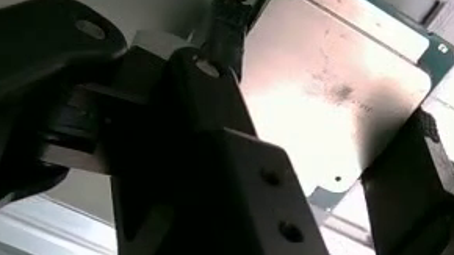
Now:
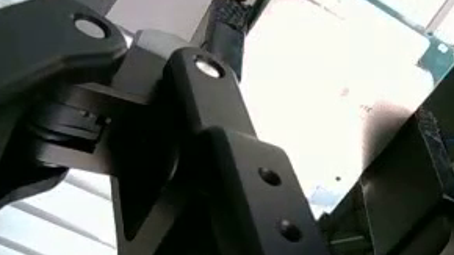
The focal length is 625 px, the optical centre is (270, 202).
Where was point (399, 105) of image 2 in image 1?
moved
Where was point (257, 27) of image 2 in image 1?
moved
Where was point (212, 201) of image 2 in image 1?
on the gripper
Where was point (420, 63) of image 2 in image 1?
moved
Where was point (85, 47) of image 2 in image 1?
on the gripper
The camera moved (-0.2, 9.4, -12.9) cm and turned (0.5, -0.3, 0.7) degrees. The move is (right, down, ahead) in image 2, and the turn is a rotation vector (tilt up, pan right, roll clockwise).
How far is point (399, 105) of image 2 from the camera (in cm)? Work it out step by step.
Same point in image 1: it moved, so can't triangulate
Estimated depth ≈ 14.8 cm
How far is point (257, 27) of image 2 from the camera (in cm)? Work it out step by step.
Same point in image 1: it moved, so can't triangulate
Estimated depth ≈ 13.6 cm
